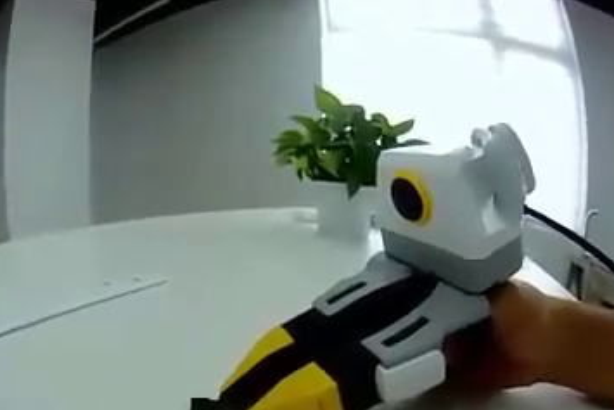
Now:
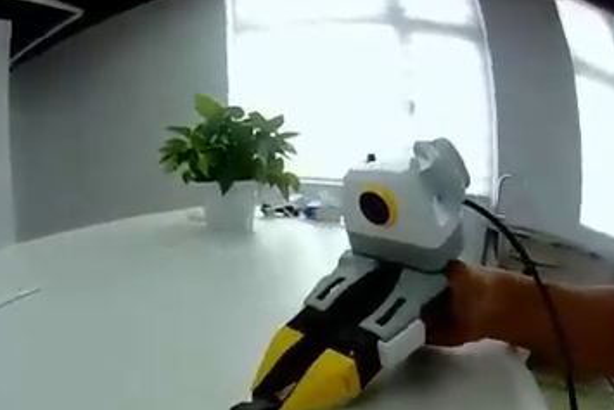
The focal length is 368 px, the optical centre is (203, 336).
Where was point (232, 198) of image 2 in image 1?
[357, 202]
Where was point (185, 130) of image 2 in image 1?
[308, 122]
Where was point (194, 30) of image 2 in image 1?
[286, 26]
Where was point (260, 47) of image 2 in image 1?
[354, 49]
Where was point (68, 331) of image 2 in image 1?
[238, 353]
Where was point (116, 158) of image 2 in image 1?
[201, 150]
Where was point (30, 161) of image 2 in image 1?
[109, 146]
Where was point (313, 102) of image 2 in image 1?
[408, 112]
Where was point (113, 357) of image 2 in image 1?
out of view
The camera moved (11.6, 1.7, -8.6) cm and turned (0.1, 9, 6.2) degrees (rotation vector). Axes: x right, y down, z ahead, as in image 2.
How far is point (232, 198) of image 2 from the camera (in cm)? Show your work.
Match in image 1: (357, 202)
Lens distortion: too large to triangulate
Depth ~ 86.8 cm
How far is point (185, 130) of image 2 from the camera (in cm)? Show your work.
Match in image 1: (308, 122)
Lens distortion: too large to triangulate
Depth ~ 82.5 cm
